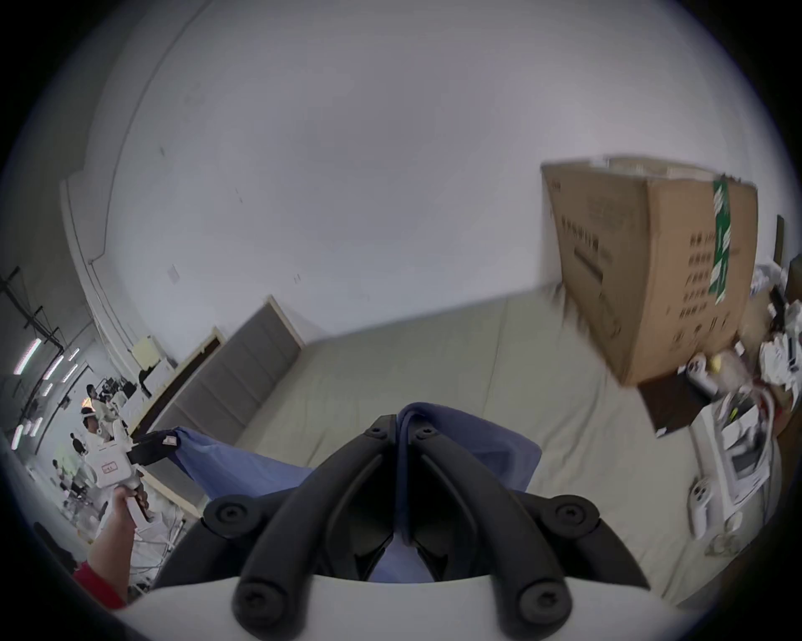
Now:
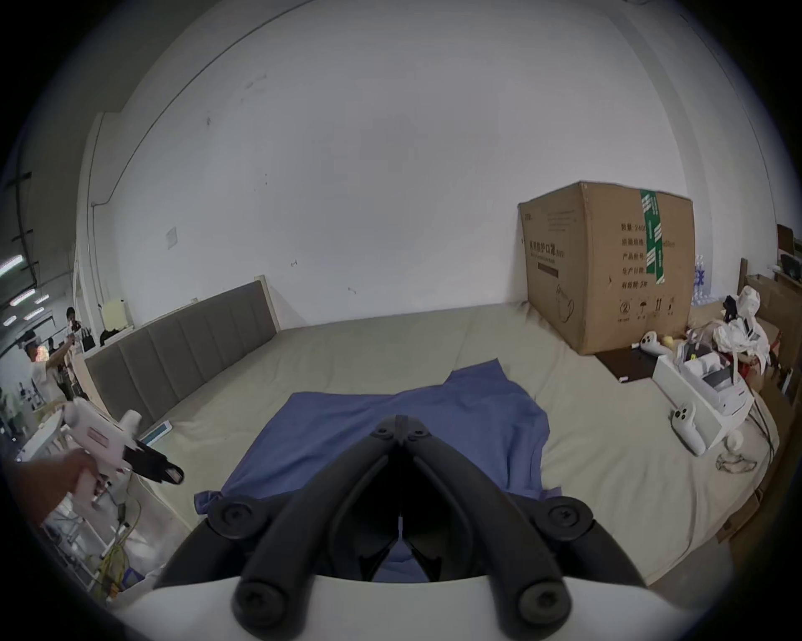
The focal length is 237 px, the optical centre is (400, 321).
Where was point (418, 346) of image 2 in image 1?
[445, 373]
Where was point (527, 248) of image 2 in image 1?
[559, 223]
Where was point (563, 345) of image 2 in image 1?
[605, 368]
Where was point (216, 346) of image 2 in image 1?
[245, 388]
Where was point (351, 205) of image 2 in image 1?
[340, 206]
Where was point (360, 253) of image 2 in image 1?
[364, 257]
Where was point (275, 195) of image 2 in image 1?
[256, 211]
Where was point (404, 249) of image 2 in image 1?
[413, 244]
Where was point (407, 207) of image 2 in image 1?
[406, 195]
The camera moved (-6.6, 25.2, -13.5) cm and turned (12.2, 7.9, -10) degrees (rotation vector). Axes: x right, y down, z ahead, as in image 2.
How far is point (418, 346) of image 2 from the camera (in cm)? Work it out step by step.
In image 1: (445, 373)
Lens distortion: small
Corrected for the turn = (445, 373) rotated by (-12.2, -7.9, 10) degrees = (399, 433)
Disparity in y = 433 - 346 = 87 px
Pixels from centre = 433 - 321 = 112 px
Depth = (focal length * move down - pixels from centre * move ahead) / disparity = (237 * 25.2 - 112 * (-13.5)) / 87 = (5972.4 - (-1512)) / 87 = 7484.4 / 87 = 86.0 cm
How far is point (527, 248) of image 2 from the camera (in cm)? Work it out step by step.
In image 1: (559, 223)
Lens distortion: too large to triangulate
Estimated depth ≈ 100.4 cm
